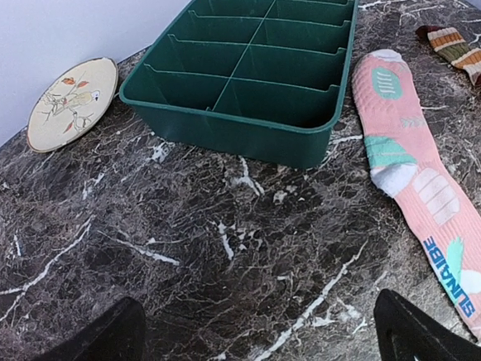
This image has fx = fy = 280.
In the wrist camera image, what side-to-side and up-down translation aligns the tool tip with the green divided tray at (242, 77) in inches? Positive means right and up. -0.6, +2.0
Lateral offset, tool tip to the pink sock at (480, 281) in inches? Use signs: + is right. +8.8
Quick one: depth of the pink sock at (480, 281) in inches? 7.9
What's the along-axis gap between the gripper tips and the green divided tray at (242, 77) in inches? 10.3
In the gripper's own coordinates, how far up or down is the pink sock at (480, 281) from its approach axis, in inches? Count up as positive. -4.0
